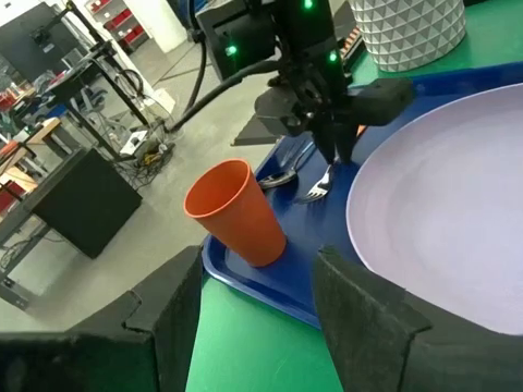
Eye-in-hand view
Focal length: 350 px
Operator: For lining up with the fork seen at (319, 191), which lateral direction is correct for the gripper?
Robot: Right
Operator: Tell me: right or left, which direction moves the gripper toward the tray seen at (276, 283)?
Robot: Right
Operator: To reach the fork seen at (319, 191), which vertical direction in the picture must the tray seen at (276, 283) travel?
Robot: Up
